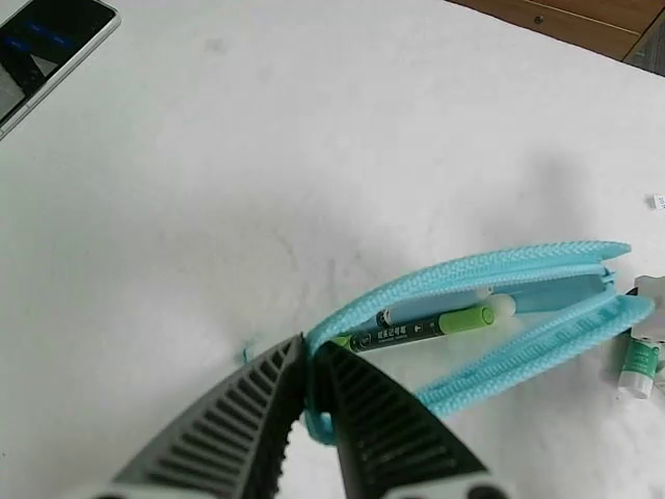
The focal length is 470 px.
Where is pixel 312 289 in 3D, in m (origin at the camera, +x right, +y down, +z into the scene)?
(-0.015, 0.026, 0.350)

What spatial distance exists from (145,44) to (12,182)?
171 mm

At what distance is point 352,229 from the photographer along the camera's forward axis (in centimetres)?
36.8

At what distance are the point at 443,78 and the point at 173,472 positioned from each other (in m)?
0.410

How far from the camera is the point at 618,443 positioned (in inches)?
12.21

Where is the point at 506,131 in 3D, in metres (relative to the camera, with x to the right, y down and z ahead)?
(0.147, -0.105, 0.398)

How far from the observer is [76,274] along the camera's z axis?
35.5cm

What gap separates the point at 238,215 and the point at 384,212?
0.382 feet

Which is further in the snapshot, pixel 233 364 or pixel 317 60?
pixel 317 60

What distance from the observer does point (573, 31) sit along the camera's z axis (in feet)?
4.081

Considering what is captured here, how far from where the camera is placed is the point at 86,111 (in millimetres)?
410

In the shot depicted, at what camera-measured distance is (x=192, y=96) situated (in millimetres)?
415

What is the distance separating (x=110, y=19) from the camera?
44.5 cm

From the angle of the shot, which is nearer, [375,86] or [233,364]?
[233,364]

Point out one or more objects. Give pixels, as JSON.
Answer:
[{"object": "green-capped pen", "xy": [416, 331]}]

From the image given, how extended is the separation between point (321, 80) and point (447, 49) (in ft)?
0.393

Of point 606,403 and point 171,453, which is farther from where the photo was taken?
point 606,403

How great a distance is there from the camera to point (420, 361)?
33.0cm
